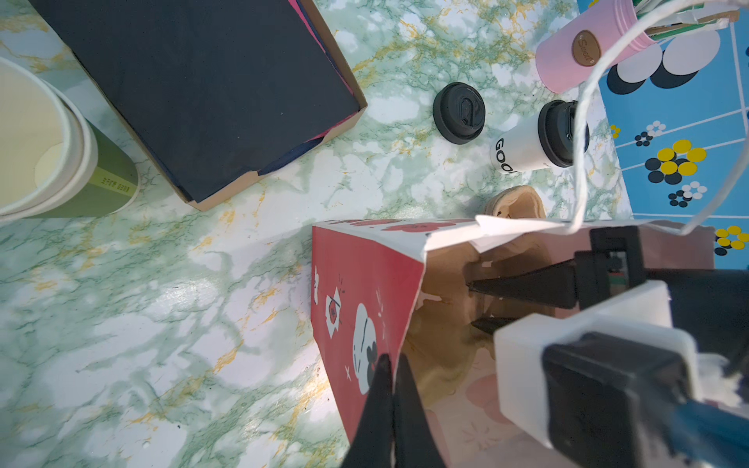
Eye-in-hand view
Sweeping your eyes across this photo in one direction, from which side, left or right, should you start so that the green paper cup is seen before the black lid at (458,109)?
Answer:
left
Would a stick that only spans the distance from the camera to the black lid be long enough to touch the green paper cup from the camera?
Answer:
yes
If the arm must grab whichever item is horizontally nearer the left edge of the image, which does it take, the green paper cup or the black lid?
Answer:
the green paper cup
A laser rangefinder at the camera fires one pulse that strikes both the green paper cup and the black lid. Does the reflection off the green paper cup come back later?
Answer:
no
